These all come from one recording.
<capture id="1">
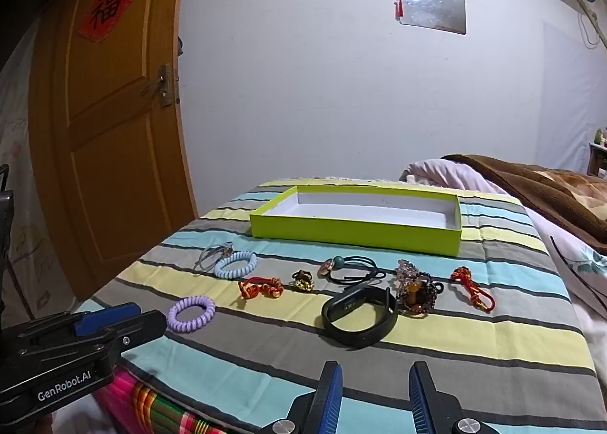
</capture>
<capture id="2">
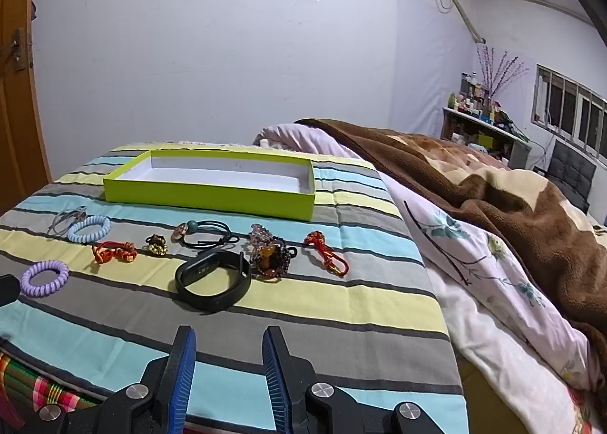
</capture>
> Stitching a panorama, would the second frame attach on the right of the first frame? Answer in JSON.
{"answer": "yes"}
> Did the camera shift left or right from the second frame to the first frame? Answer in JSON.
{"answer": "left"}
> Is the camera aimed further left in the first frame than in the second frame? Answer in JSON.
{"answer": "yes"}
